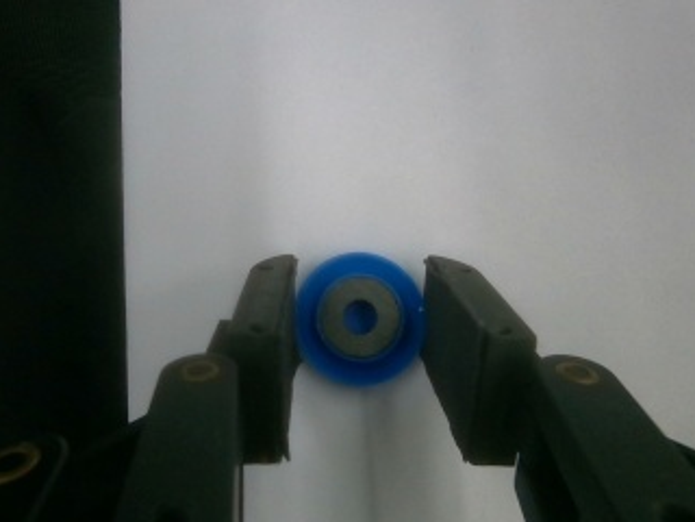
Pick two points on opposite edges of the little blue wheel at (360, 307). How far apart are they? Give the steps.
Actual span ≈ 2.9 cm
Endpoints: (360, 253), (360, 386)
Span in pixels = 386 − 253 = 133 px
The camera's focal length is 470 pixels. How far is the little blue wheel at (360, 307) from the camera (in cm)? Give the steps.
Distance = focal length × actual span / span in pixels = 470 × 2.9 / 133 = 10.2 cm
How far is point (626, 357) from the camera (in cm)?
10.9
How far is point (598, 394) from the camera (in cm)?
6.1
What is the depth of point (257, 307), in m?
0.075
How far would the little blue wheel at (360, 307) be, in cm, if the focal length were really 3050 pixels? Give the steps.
Distance = focal length × actual span / span in pixels = 3050 × 2.9 / 133 = 66.5 cm
